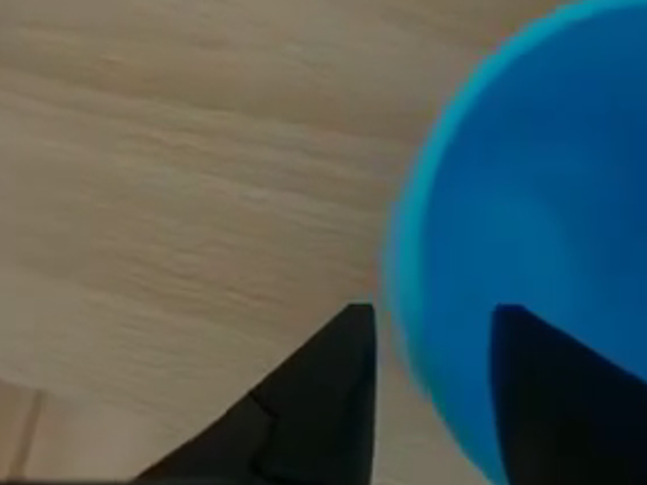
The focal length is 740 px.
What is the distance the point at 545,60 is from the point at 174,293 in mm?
117

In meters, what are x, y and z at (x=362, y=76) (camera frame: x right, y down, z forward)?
(0.011, -0.044, 0.197)

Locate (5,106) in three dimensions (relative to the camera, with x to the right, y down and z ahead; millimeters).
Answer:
(-83, -36, 199)

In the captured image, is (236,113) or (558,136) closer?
(558,136)

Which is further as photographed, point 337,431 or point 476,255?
point 476,255

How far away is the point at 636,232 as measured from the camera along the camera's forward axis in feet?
0.541

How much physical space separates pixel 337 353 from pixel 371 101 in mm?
121

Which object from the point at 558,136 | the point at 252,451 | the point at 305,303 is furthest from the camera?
the point at 305,303

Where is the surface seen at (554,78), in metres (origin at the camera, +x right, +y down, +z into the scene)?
(0.043, -0.031, 0.134)

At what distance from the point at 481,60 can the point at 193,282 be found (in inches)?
3.82

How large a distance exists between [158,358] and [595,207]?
0.384 feet

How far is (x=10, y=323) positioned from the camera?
0.199 meters

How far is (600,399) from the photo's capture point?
7.3 centimetres

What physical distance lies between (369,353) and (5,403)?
1.002 ft

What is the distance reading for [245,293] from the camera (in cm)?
19.8

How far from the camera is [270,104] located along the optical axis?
19.8 cm

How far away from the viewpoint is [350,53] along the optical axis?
7.76 inches

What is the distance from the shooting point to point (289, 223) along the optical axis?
0.649 ft

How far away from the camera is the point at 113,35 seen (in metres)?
0.199

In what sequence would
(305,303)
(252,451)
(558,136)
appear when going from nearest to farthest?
(252,451)
(558,136)
(305,303)

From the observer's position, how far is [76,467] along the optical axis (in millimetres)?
347

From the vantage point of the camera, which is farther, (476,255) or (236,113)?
(236,113)

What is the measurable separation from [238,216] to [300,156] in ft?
0.074
